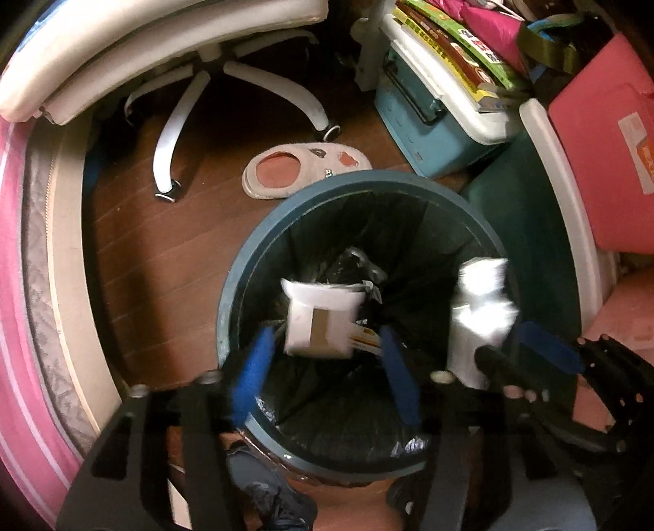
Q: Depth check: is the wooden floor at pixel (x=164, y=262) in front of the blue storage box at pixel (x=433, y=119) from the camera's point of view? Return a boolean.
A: false
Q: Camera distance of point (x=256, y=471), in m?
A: 0.379m
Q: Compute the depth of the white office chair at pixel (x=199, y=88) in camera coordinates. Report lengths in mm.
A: 377mm
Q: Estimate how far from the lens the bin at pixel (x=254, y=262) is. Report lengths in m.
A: 0.187m
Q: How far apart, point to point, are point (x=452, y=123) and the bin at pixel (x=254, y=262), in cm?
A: 37.2cm
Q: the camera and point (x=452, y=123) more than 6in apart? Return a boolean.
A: true
